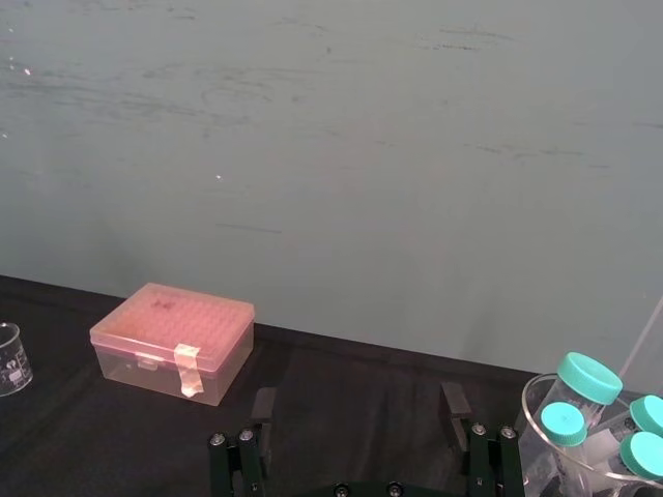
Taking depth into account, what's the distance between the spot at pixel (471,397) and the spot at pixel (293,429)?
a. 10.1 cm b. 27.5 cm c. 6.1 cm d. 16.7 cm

d.

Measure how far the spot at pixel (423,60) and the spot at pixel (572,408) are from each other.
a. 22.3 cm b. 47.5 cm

b.

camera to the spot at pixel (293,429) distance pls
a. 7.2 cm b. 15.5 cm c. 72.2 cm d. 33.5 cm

d.

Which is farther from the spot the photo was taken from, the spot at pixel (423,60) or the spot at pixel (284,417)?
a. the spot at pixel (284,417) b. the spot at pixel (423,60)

b.

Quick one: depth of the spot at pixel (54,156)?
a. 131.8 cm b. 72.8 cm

b.

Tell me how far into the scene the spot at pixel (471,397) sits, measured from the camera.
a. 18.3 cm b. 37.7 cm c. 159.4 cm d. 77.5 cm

b.

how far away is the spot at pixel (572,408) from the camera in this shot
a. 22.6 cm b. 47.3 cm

a.

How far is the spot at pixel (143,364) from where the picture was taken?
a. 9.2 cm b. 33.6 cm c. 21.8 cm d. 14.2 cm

b.

